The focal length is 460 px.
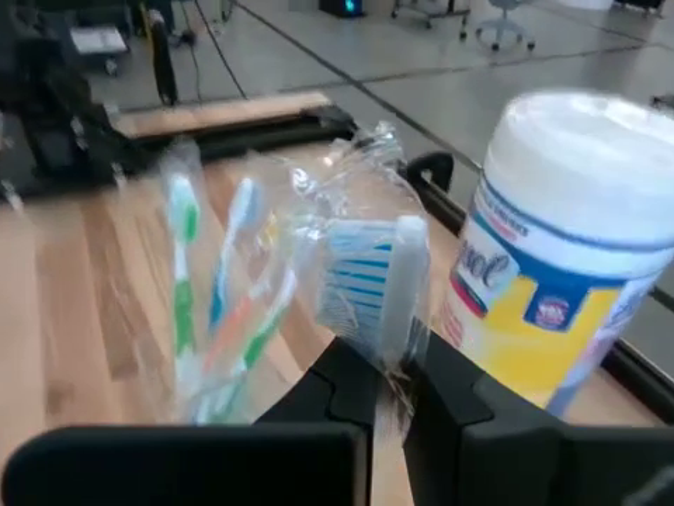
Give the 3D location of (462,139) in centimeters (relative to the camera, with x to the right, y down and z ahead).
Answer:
(76.0, -68.3, 275.2)

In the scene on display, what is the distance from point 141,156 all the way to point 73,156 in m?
0.075

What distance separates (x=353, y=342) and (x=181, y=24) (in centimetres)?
452.9

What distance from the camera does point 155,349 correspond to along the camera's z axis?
1.191 feet

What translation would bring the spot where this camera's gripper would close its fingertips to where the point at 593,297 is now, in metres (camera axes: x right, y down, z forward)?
(0.116, 0.003, 0.114)

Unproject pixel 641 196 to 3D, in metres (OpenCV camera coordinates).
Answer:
(0.130, -0.024, 0.193)

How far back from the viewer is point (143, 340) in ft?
1.208

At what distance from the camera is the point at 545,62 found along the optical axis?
158.52 inches

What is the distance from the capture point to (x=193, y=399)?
282 mm

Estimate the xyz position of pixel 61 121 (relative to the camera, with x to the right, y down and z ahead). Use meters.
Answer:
(-0.297, -0.141, 0.489)

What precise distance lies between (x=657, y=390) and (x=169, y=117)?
0.660 meters

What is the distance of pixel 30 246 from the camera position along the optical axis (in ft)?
1.460

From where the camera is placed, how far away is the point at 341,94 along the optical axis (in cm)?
315.6

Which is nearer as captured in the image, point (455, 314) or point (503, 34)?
point (455, 314)

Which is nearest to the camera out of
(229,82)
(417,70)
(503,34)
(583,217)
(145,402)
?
(583,217)

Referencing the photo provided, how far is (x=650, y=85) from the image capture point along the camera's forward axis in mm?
3753

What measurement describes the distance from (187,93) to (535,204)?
313.1cm

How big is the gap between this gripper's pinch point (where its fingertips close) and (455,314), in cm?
19.3

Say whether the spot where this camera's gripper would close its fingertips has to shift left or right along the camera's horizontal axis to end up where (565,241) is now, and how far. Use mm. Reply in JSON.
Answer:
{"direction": "right", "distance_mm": 95}

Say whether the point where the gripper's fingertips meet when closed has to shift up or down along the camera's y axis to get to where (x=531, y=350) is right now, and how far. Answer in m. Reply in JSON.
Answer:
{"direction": "down", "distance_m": 0.036}

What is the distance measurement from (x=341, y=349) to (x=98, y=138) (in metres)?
0.540

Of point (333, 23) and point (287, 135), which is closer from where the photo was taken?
point (287, 135)

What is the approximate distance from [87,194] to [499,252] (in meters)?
0.470

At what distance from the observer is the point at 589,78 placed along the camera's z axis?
149.59 inches

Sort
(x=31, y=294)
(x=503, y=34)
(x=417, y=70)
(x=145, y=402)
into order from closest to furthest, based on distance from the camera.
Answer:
(x=145, y=402) < (x=31, y=294) < (x=417, y=70) < (x=503, y=34)

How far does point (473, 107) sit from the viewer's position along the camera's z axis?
10.320 feet

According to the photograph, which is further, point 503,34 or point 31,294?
point 503,34
